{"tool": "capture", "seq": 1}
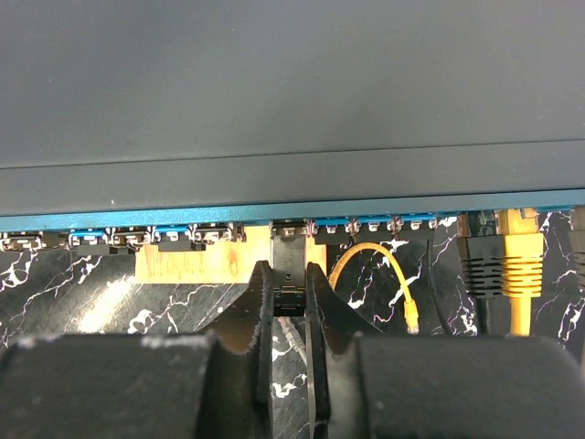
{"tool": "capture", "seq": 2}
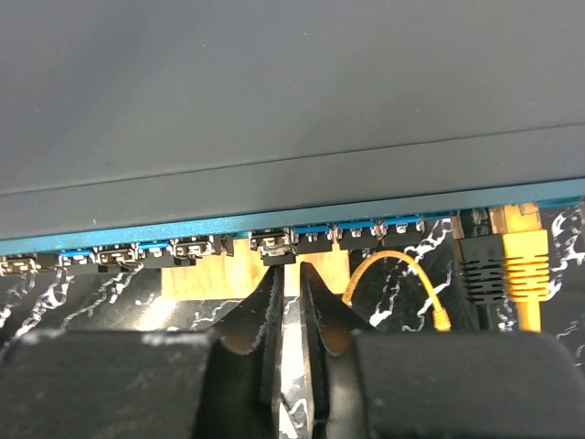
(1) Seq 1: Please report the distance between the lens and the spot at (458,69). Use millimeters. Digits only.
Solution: 118
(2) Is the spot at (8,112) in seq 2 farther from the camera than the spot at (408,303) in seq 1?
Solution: No
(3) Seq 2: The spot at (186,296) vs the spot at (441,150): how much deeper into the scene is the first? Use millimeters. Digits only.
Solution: 317
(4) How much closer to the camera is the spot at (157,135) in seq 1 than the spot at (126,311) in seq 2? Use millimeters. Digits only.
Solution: 322
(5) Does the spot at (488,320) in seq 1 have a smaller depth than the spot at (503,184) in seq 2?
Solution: No
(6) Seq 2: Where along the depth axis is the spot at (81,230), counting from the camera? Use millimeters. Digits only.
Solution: 118
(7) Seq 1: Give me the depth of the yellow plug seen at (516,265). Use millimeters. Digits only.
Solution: 124
